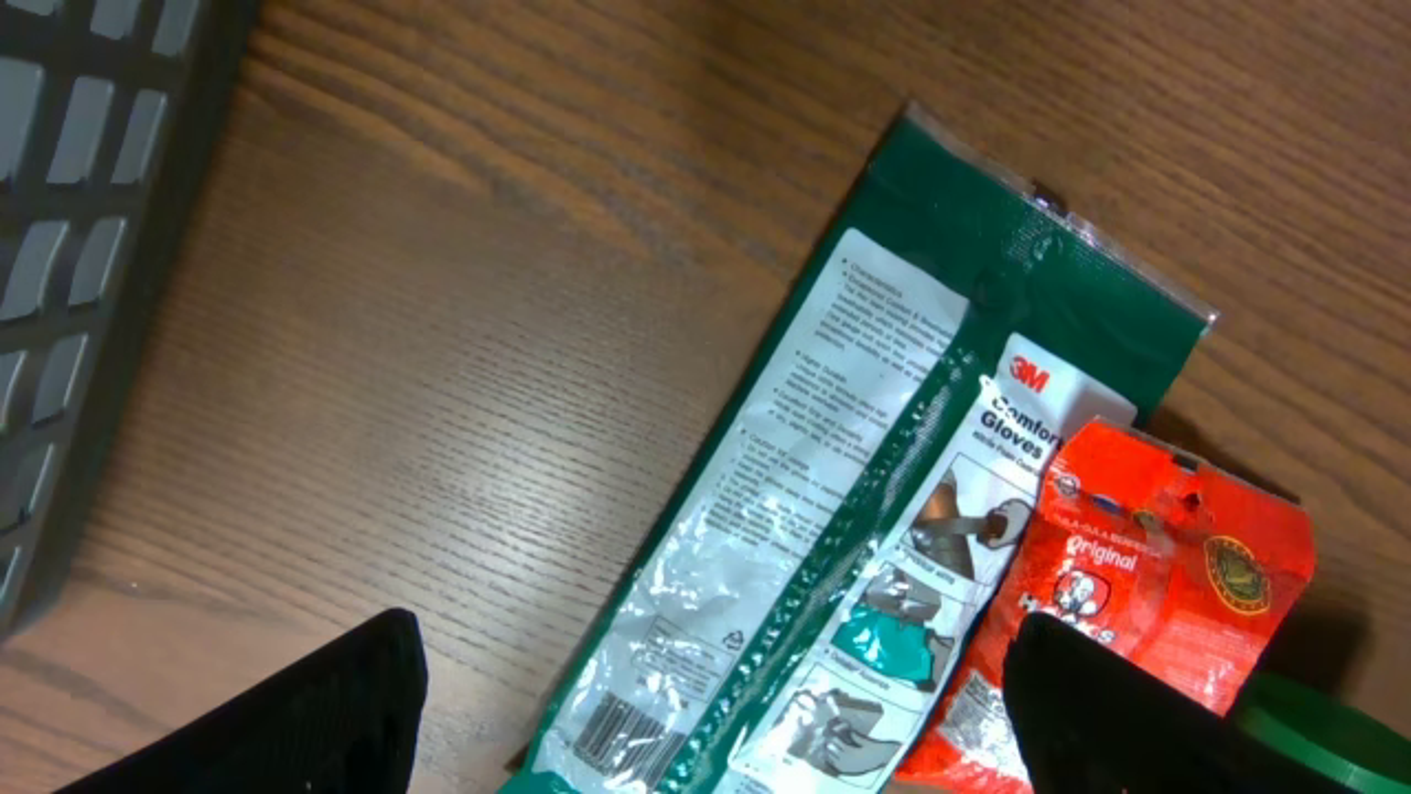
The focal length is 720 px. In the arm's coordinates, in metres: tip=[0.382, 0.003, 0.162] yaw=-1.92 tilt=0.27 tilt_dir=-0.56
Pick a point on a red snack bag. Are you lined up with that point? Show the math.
Red snack bag: at (1162, 559)
Going straight down, the gripper lands at: (680, 400)
Gap right in the image ≈ 0.169 m
Gap up in the image ≈ -0.049 m
Image right, in the arm's axes = (cos(yaw), sin(yaw)) = (cos(-1.92), sin(-1.92)) = (-0.342, -0.940)
Image up, in the arm's axes = (-sin(yaw), cos(yaw)) = (0.940, -0.342)
Move = gap right × image right + gap up × image up = 0.169 × (-0.342, -0.940) + (-0.049) × (0.940, -0.342) = (-0.104, -0.142) m
Goal = tip + move = (0.382, 0.003) + (-0.104, -0.142) = (0.278, -0.139) m
Length of the move = √((-0.104)² + (-0.142)²) = 0.176 m
Lined up (within 0.02 m)? 0.176 ≥ 0.02, so no
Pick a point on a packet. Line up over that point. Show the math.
Packet: at (973, 331)
Going straight down, the gripper lands at: (680, 400)
Gap right in the image ≈ 0.102 m
Gap up in the image ≈ 0.027 m
Image right, in the arm's axes = (cos(yaw), sin(yaw)) = (cos(-1.92), sin(-1.92)) = (-0.342, -0.940)
Image up, in the arm's axes = (-sin(yaw), cos(yaw)) = (0.940, -0.342)
Move = gap right × image right + gap up × image up = 0.102 × (-0.342, -0.940) + 0.027 × (0.940, -0.342) = (-0.010, -0.105) m
Goal = tip + move = (0.382, 0.003) + (-0.010, -0.105) = (0.372, -0.102) m
Length of the move = √((-0.010)² + (-0.105)²) = 0.105 m
Lined up before the move (within 0.02 m)? 0.105 ≥ 0.02, so no
